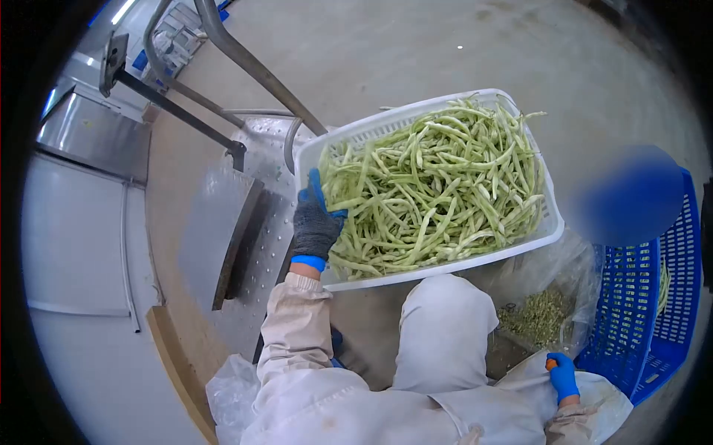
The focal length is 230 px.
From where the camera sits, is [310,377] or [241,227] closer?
[310,377]

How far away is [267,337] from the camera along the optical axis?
29.6 centimetres

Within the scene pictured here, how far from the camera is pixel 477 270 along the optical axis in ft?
2.372

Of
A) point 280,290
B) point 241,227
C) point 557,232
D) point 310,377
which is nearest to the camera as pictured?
point 310,377

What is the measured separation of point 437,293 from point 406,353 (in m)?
0.122

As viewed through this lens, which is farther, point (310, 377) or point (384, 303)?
point (384, 303)

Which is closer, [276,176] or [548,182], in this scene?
[548,182]

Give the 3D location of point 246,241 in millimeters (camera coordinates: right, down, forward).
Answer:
(-483, 26, 788)

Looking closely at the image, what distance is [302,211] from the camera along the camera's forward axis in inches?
14.41

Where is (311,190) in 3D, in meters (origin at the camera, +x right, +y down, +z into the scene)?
(-0.101, -0.075, 0.375)

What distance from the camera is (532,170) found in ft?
1.317

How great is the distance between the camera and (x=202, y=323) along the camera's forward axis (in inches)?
44.39

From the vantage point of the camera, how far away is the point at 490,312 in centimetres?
33.5

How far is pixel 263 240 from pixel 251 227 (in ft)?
0.286

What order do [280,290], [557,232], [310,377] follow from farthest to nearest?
[557,232]
[280,290]
[310,377]

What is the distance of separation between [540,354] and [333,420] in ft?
2.339

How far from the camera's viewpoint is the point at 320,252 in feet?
1.150

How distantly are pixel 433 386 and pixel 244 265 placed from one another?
77.7 centimetres

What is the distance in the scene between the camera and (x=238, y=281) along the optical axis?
2.582 feet

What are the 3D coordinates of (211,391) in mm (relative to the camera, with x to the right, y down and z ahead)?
(-601, 588, 547)

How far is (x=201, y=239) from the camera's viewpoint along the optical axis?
819 millimetres

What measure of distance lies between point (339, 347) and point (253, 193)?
67.2 cm

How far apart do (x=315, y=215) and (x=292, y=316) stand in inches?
6.40
